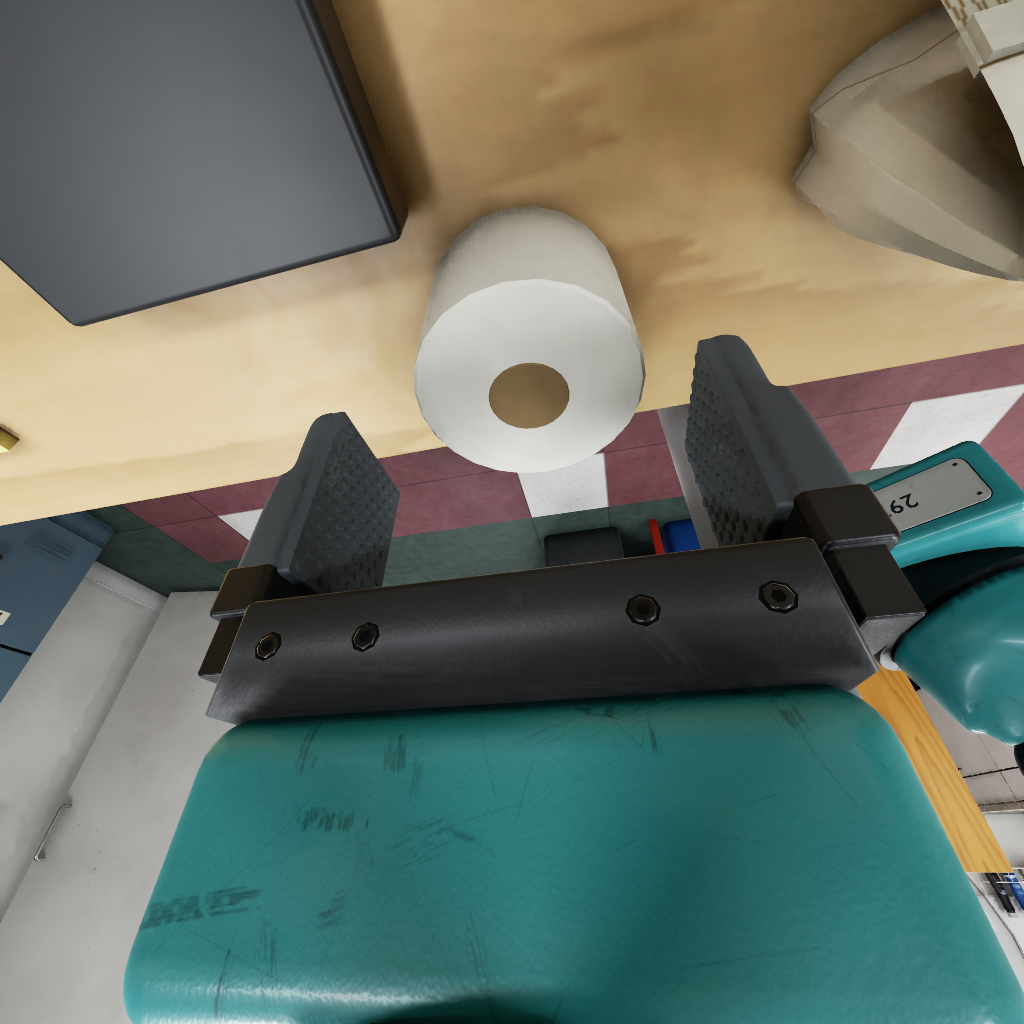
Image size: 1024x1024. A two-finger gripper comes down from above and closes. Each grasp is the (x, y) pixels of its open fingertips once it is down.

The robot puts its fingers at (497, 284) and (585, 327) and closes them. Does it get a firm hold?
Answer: No

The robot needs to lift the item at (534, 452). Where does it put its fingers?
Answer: [[398, 349], [658, 331]]

